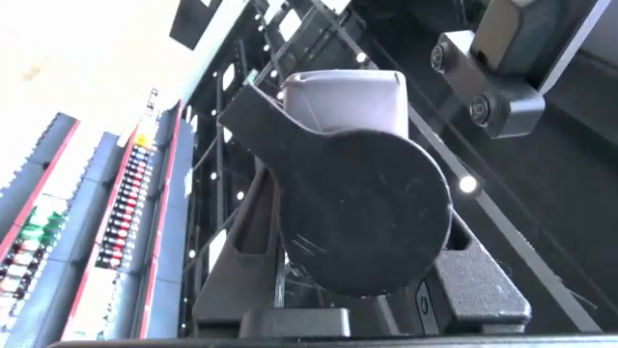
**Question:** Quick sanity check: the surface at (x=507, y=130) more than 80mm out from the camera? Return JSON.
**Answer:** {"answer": true}

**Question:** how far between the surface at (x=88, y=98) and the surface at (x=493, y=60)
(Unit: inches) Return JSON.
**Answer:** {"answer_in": 39.1}

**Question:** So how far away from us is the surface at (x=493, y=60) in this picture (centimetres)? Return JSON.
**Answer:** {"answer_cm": 18.3}

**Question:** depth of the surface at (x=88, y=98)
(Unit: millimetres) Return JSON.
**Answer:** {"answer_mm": 858}

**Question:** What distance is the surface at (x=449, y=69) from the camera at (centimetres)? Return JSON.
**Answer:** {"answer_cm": 21.7}

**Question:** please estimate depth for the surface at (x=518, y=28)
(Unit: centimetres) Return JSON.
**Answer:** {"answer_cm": 16.6}

